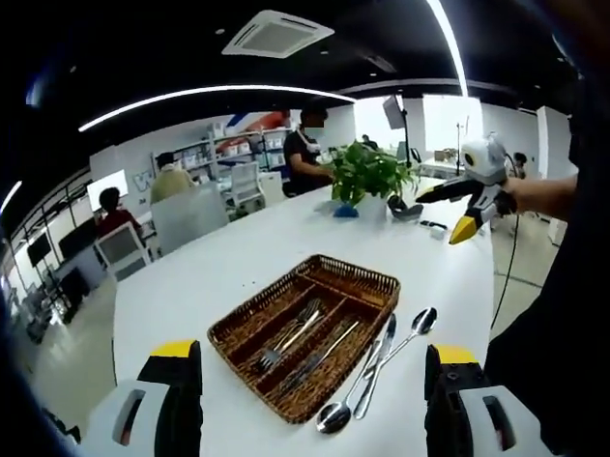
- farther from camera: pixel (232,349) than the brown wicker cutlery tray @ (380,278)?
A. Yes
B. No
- B.
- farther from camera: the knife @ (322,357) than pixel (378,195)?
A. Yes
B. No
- B.
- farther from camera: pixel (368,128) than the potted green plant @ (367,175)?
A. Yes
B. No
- A.
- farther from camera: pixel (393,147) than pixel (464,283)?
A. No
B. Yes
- B.
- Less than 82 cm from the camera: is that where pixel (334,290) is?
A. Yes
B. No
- A.
